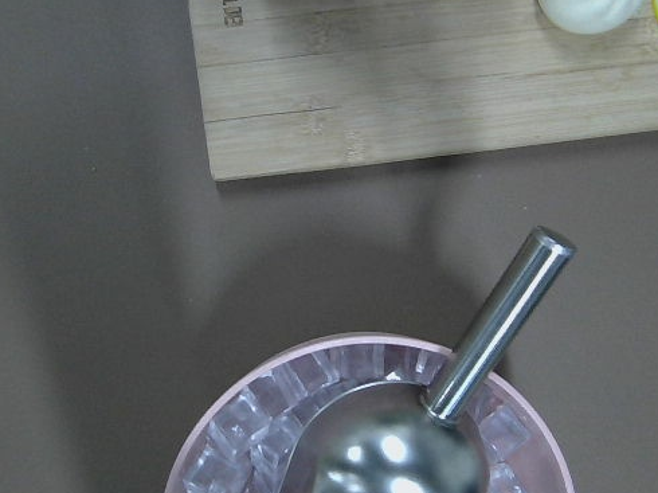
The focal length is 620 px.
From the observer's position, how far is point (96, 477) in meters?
0.385

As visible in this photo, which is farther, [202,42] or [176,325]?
[176,325]

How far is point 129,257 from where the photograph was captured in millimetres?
372

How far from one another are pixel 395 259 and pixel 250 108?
0.408 ft

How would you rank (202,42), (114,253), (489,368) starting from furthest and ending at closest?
1. (114,253)
2. (202,42)
3. (489,368)

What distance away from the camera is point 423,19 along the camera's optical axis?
350 mm

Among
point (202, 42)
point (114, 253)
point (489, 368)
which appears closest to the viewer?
point (489, 368)

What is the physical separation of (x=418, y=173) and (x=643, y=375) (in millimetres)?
189

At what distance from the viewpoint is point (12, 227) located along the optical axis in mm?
368

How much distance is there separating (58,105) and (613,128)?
323 millimetres

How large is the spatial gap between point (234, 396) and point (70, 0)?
24.6cm

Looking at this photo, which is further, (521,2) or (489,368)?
(521,2)

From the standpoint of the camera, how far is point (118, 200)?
36.8 centimetres

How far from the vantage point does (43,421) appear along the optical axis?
38.0 centimetres

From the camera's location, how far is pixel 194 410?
1.257ft

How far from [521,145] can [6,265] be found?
31.5 centimetres

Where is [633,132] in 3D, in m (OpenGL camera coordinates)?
(0.176, 0.066, -0.364)

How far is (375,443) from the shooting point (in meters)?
0.278

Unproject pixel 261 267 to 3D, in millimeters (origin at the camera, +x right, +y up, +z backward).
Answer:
(-41, -13, -375)

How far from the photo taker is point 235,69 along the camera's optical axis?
1.144 ft

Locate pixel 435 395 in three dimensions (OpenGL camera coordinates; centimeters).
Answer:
(4.8, -6.7, -28.0)

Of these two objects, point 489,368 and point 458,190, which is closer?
point 489,368

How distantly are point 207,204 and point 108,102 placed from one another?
3.27 inches
